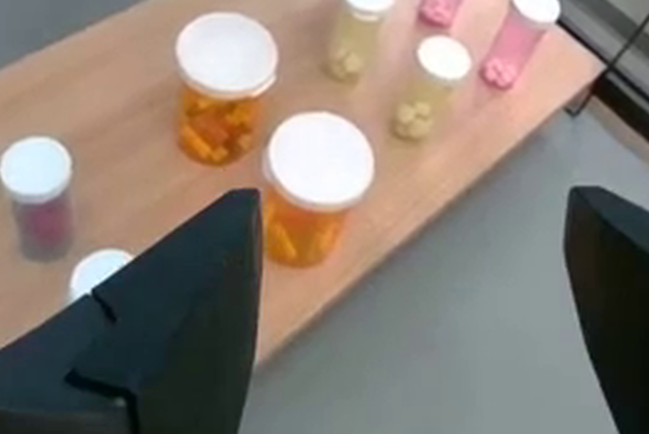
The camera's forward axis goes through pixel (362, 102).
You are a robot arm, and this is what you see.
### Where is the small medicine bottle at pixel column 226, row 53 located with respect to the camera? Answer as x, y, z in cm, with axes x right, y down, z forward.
(-5.8, -2.1, 35.4)

